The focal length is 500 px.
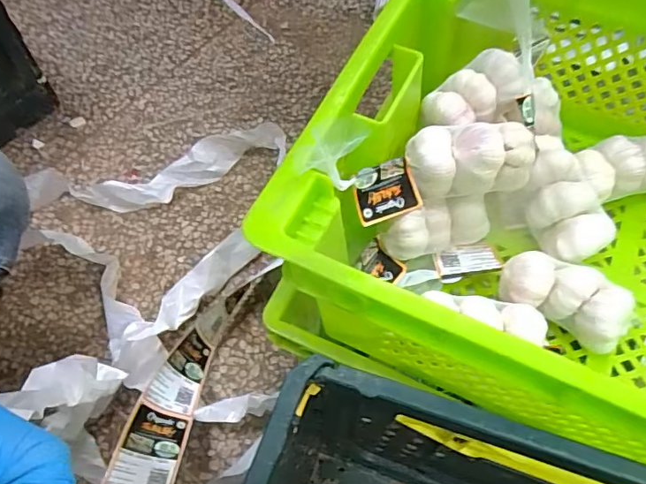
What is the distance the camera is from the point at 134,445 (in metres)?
0.466

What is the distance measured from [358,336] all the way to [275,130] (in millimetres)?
433

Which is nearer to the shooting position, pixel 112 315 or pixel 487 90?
pixel 487 90

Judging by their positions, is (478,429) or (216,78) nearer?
(478,429)

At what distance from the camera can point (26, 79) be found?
79.8cm

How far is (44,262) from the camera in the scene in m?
0.684

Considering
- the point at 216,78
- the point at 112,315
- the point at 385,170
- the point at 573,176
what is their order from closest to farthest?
the point at 385,170 → the point at 573,176 → the point at 112,315 → the point at 216,78

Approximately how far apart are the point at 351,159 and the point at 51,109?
63.6 cm

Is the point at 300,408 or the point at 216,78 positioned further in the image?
the point at 216,78

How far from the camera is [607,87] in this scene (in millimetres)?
562

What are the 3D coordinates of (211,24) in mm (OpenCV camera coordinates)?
(-216, -411, 993)

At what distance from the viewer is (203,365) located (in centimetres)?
56.8

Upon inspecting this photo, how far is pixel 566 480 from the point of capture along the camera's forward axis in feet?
1.088

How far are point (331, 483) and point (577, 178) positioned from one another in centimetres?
40.2

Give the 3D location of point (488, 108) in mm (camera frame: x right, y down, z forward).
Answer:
(157, -126, 500)

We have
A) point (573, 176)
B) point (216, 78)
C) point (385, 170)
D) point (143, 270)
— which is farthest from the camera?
point (216, 78)

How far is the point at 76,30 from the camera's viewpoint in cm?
99.0

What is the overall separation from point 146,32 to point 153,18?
53 mm

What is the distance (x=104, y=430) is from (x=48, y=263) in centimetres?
26.3

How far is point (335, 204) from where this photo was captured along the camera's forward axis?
0.375 metres

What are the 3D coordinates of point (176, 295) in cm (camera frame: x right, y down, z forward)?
(-18.3, 6.8, 60.8)

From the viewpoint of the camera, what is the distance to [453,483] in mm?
495

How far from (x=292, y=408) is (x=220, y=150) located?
0.538 meters
